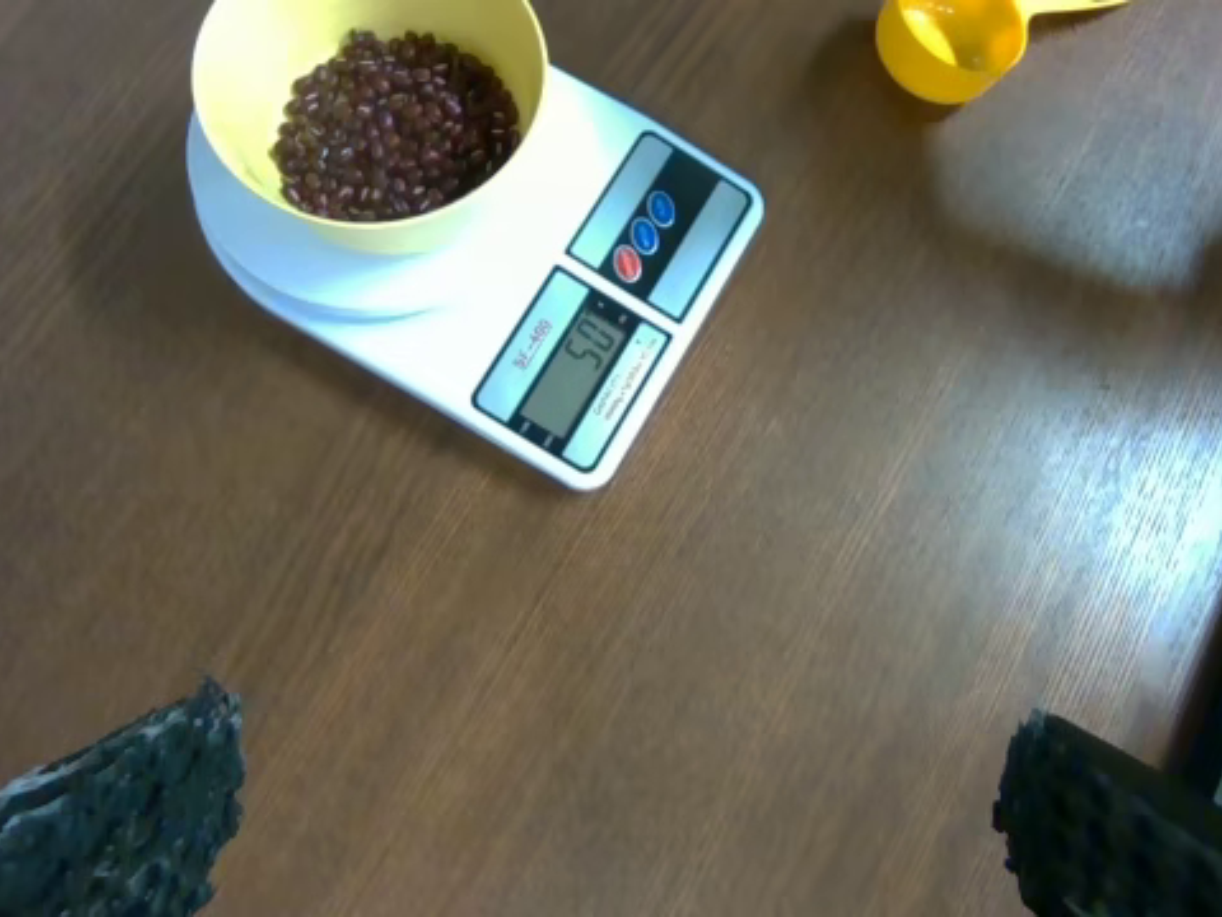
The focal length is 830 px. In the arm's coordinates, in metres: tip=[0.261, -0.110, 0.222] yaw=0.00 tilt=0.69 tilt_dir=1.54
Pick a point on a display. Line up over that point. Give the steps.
Display: pixel (579, 365)
Spot straight below the gripper: (616, 683)
Offset right in the picture ≈ -0.016 m
Offset up in the picture ≈ 0.124 m
Picture right, in the arm's axes = (cos(yaw), sin(yaw)) = (cos(0.00), sin(0.00)) = (1.000, 0.000)
Picture up, in the arm's axes = (-sin(yaw), cos(yaw)) = (0.000, 1.000)
Move = offset right × picture right + offset up × picture up = -0.016 × (1.000, 0.000) + 0.124 × (0.000, 1.000) = (-0.016, 0.124) m
New position = tip + move = (0.261, -0.110) + (-0.016, 0.124) = (0.245, 0.014) m
Length of the move = √((-0.016)² + 0.124²) = 0.125 m
Lined up already (within 0.02 m)? 0.125 ≥ 0.02, so no
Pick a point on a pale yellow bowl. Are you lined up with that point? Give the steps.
Pale yellow bowl: pixel (268, 39)
Spot straight below the gripper: (616, 683)
Offset right in the picture ≈ -0.131 m
Offset up in the picture ≈ 0.229 m
Picture right, in the arm's axes = (cos(yaw), sin(yaw)) = (cos(0.00), sin(0.00)) = (1.000, 0.000)
Picture up, in the arm's axes = (-sin(yaw), cos(yaw)) = (0.000, 1.000)
Move = offset right × picture right + offset up × picture up = -0.131 × (1.000, 0.000) + 0.229 × (0.000, 1.000) = (-0.131, 0.229) m
New position = tip + move = (0.261, -0.110) + (-0.131, 0.229) = (0.130, 0.119) m
Length of the move = √((-0.131)² + 0.229²) = 0.264 m
Lined up (within 0.02 m)? 0.264 ≥ 0.02, so no
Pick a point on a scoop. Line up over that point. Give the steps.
Scoop: pixel (953, 42)
Spot straight below the gripper: (616, 683)
Offset right in the picture ≈ 0.150 m
Offset up in the picture ≈ 0.285 m
Picture right, in the arm's axes = (cos(yaw), sin(yaw)) = (cos(0.00), sin(0.00)) = (1.000, 0.000)
Picture up, in the arm's axes = (-sin(yaw), cos(yaw)) = (0.000, 1.000)
Move = offset right × picture right + offset up × picture up = 0.150 × (1.000, 0.000) + 0.285 × (0.000, 1.000) = (0.150, 0.285) m
New position = tip + move = (0.261, -0.110) + (0.150, 0.285) = (0.411, 0.175) m
Length of the move = √(0.150² + 0.285²) = 0.322 m
Lined up already (within 0.02 m)? 0.322 ≥ 0.02, so no
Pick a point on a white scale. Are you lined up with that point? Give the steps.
White scale: pixel (528, 327)
Spot straight below the gripper: (616, 683)
Offset right in the picture ≈ -0.037 m
Offset up in the picture ≈ 0.138 m
Picture right, in the arm's axes = (cos(yaw), sin(yaw)) = (cos(0.00), sin(0.00)) = (1.000, 0.000)
Picture up, in the arm's axes = (-sin(yaw), cos(yaw)) = (0.000, 1.000)
Move = offset right × picture right + offset up × picture up = -0.037 × (1.000, 0.000) + 0.138 × (0.000, 1.000) = (-0.037, 0.138) m
New position = tip + move = (0.261, -0.110) + (-0.037, 0.138) = (0.224, 0.028) m
Length of the move = √((-0.037)² + 0.138²) = 0.143 m
Lined up (within 0.02 m)? 0.143 ≥ 0.02, so no
